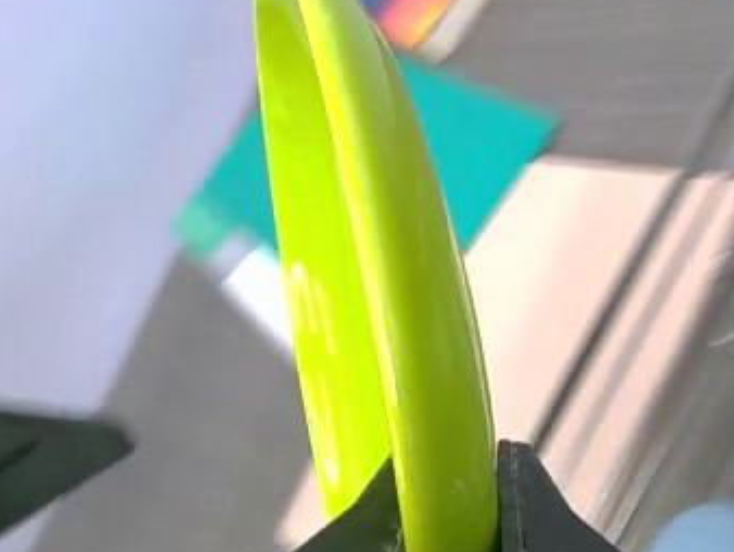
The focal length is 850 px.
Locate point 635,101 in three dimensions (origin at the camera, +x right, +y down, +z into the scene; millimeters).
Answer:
(176, -115, 552)

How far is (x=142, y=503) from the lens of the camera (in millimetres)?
698

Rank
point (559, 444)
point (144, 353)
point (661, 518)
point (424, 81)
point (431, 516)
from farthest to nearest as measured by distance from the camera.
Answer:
point (144, 353) > point (424, 81) > point (559, 444) > point (661, 518) > point (431, 516)

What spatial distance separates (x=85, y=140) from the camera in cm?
78.8

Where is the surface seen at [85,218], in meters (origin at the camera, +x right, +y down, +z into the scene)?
(-0.245, -0.049, 0.797)

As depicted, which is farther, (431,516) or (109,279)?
(109,279)

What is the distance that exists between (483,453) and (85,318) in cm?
76.2

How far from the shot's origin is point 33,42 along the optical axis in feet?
2.461

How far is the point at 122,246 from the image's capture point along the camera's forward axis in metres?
0.822

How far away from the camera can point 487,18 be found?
68.5 cm

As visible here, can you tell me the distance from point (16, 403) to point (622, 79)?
57.6cm

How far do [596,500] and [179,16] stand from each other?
23.71 inches

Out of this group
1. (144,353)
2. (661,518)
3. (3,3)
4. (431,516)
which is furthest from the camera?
(144,353)

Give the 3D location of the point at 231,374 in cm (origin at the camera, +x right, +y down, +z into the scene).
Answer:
(-10.6, 8.0, 69.4)

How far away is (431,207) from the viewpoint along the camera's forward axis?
0.099 meters

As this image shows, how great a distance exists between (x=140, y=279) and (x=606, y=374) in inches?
20.11

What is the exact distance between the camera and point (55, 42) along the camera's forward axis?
2.496 ft

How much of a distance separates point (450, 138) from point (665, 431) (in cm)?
29.1

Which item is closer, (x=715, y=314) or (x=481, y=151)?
(x=715, y=314)

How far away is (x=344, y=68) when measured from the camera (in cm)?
10.2

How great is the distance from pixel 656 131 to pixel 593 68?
0.082 m

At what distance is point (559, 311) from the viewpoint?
0.508 metres
